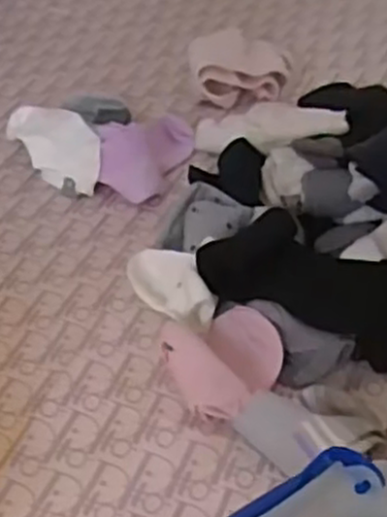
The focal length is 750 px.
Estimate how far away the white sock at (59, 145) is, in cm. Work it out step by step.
Edge pixels: (7, 138), (100, 138)
True span ≈ 9.6 cm
Span in pixels = 100 - 7 = 93 px
Distance = focal length × true span / span in pixels = 750 × 9.6 / 93 = 77.4 cm
